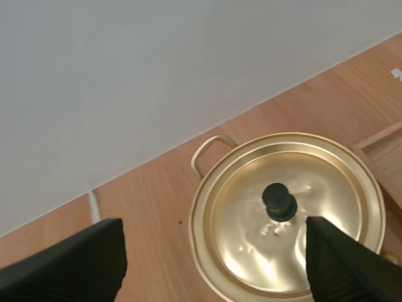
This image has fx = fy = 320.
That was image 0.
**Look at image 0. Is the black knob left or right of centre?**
right

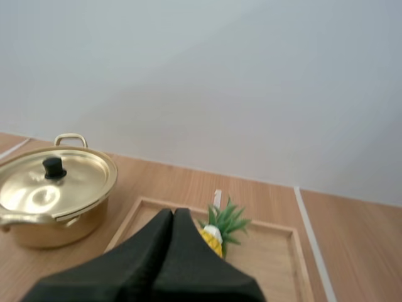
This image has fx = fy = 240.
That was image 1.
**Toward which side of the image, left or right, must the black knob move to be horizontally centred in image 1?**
right

